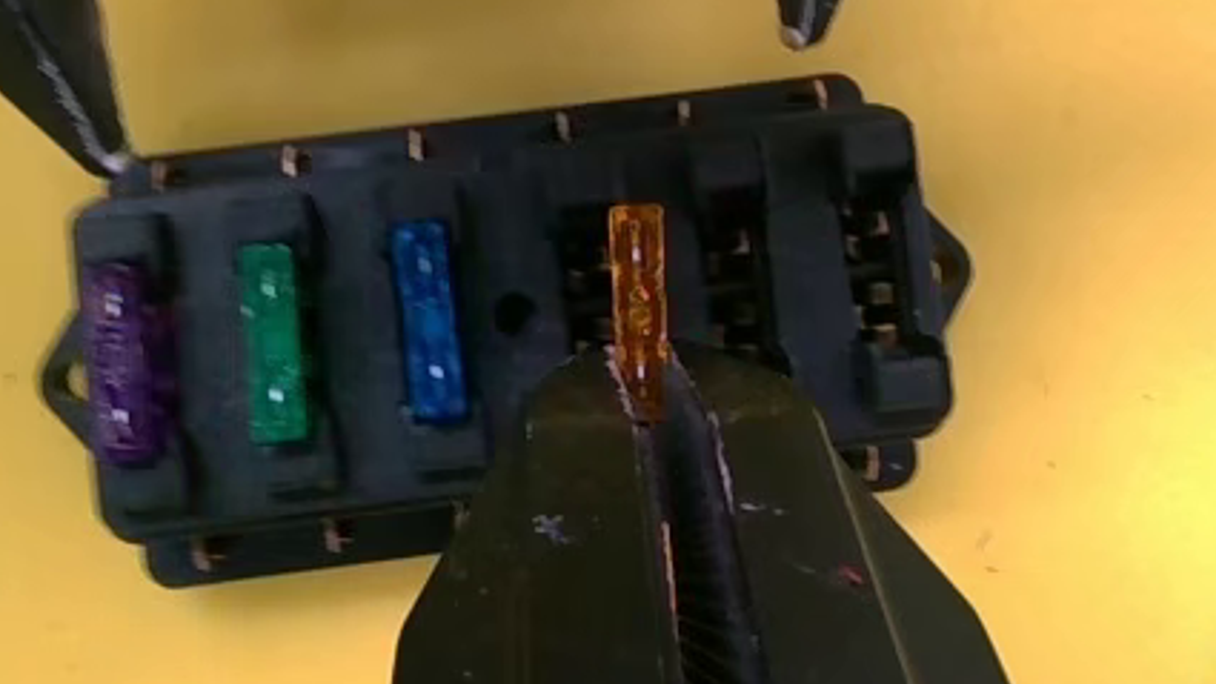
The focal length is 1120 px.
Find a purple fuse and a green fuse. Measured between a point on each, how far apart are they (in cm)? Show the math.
Purple fuse: at (130, 422), depth: about 11.6 cm
Green fuse: at (264, 264), depth: about 11.8 cm
Offset across the image: about 2.1 cm
Depth offset = 11.8 - 11.6 = 0.2 cm
Distance = sqrt(offset across the image^2 + depth offset^2) = sqrt(2.1^2 + 0.2^2) = 2.1 cm
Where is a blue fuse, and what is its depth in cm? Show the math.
Position in the image: (416, 241)
Opposite edges: (416, 220), (439, 422)
Apparent span = sqrt((439 - 416)^2 + (422 - 220)^2) = 203 px
True span: about 2.1 cm
Depth = focal length * true span / apparent span = 1120 * 2.1 / 203 = 11.6 cm
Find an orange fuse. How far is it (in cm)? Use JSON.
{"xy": [639, 250], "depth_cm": 10.8}
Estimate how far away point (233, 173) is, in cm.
13.0
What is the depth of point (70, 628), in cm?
13.3
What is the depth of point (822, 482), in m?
0.07
